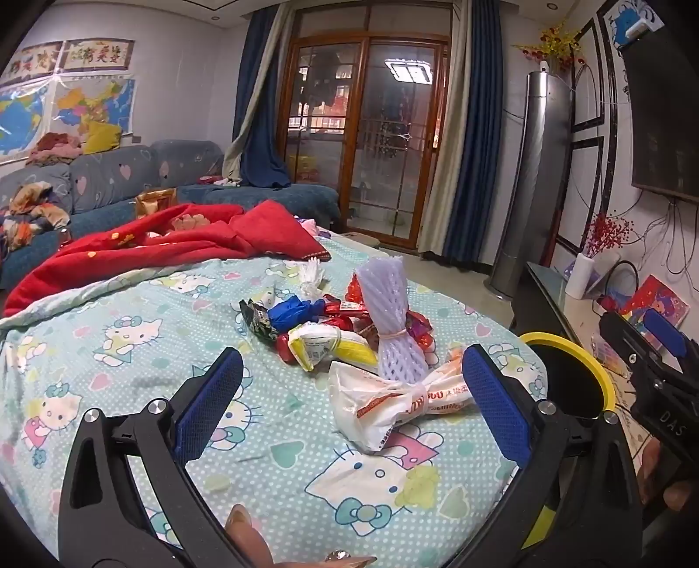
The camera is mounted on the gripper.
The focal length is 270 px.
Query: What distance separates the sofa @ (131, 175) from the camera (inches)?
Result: 67.1 inches
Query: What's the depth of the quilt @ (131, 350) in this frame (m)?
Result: 0.247 meters
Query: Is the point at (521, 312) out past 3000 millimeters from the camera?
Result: Nope
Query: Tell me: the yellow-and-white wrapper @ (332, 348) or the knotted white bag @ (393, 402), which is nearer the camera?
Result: The knotted white bag
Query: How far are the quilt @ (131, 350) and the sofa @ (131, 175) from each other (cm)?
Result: 245.7 centimeters
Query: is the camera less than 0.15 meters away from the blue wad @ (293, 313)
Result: Nope
